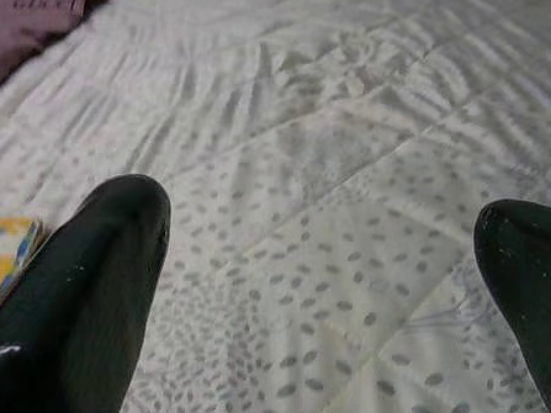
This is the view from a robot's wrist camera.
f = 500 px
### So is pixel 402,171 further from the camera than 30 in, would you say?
no

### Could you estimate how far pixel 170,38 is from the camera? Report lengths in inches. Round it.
24 in

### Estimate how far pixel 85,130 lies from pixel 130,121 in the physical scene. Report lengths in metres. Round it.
0.04 m

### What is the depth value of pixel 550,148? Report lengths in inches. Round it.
15 in

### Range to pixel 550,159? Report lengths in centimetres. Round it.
36 cm

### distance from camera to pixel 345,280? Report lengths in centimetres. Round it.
27 cm

